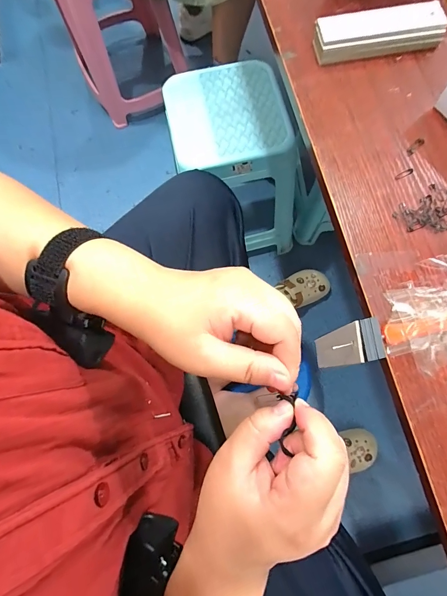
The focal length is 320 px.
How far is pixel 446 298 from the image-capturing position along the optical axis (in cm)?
25.1

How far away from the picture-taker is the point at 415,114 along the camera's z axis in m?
0.30

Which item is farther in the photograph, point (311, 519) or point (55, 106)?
point (55, 106)

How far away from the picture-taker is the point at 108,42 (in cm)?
139.9

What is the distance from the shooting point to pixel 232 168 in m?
0.64

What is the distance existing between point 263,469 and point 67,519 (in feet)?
0.35

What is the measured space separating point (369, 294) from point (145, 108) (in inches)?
47.24

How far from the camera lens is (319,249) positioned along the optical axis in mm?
1028

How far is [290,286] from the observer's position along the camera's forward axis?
945mm

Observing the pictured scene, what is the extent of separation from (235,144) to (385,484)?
1.05 m

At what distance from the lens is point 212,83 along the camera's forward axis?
0.68 m

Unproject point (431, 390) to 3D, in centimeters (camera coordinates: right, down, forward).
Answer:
(15.8, 7.0, 23.5)

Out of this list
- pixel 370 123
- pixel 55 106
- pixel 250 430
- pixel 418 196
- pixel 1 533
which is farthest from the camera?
pixel 55 106

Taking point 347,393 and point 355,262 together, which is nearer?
point 355,262

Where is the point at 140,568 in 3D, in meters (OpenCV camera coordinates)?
(-0.060, 0.197, 0.238)

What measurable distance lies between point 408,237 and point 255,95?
0.55 metres

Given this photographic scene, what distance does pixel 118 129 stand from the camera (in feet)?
4.06

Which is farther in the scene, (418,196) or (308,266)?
(308,266)

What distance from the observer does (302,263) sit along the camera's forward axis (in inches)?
41.14

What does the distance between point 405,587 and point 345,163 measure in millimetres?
1239

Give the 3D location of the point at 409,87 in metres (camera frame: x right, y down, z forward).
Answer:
(0.189, -0.214, 0.311)

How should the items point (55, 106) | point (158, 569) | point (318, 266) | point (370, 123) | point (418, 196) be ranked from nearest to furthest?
point (158, 569), point (418, 196), point (370, 123), point (318, 266), point (55, 106)

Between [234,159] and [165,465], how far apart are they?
1.768 feet
